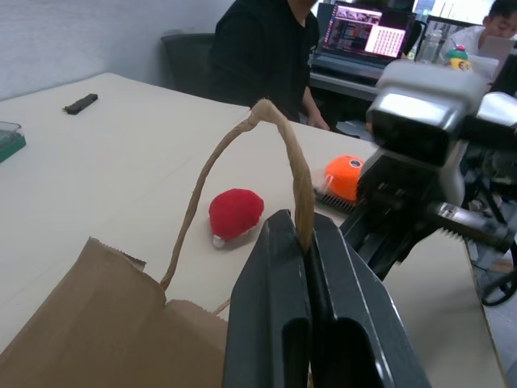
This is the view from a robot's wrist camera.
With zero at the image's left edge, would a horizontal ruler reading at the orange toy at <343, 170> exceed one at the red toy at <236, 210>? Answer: yes
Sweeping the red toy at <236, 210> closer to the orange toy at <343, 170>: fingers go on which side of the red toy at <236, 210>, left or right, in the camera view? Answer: left
